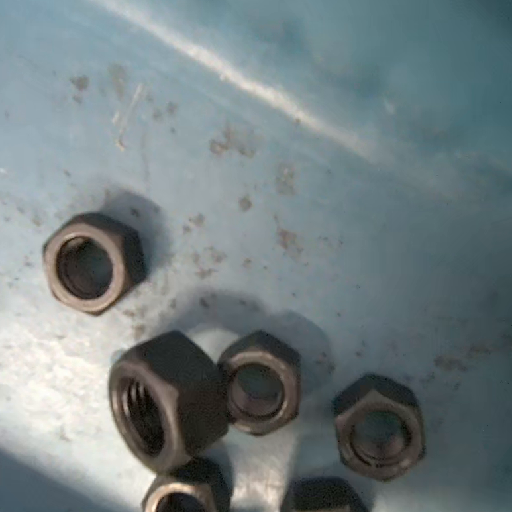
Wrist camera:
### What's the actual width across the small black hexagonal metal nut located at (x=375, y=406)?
17 mm.

